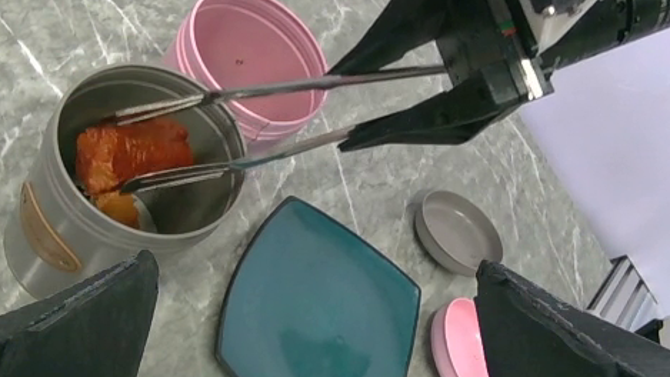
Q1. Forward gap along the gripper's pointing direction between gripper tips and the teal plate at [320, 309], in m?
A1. 0.160

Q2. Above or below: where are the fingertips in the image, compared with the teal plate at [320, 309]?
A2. above

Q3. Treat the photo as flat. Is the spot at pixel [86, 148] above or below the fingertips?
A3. above

